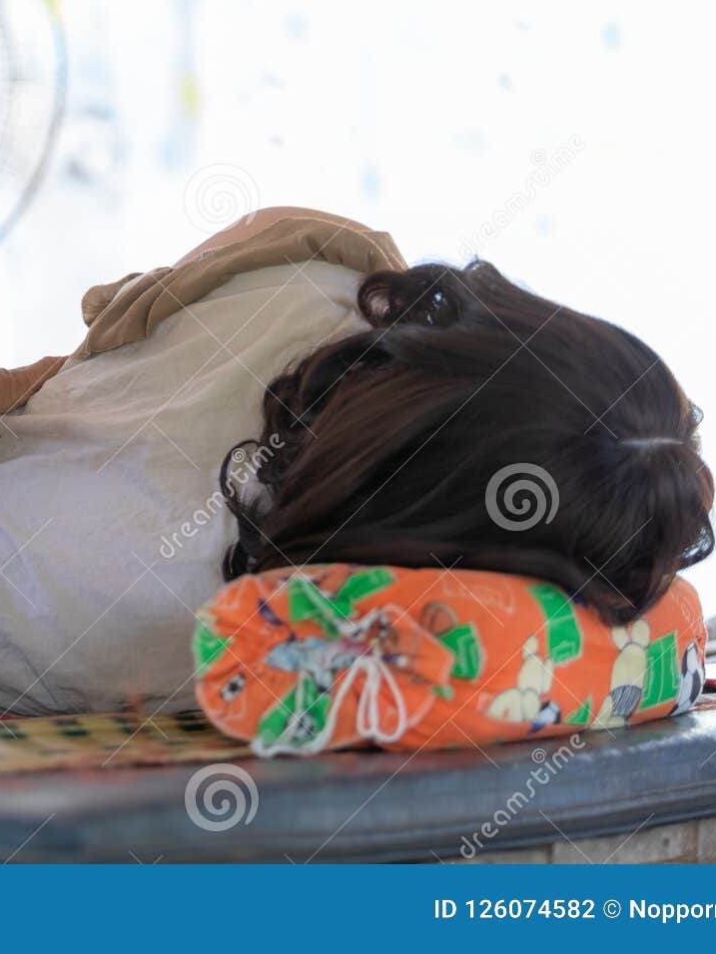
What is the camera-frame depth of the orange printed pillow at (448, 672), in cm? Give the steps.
Opposite edges: (194, 659), (705, 659)
Actual size parallel to the image plane ≈ 32.7 cm
Size in pixels = 705 − 194 = 511 px
Focal length ≈ 3830 px
Distance from the camera = focal length × actual size ÷ size in pixels = 3830 × 32.7 ÷ 511 = 245.1 cm
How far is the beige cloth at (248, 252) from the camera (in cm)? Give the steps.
Opposite edges: (72, 355), (403, 258)
Actual size parallel to the image plane ≈ 25.8 cm
Size in pixels = √((403 − 72)² + (355 − 258)²) = 345 px
Distance from the camera = focal length × actual size ÷ size in pixels = 3830 × 25.8 ÷ 345 = 286.4 cm
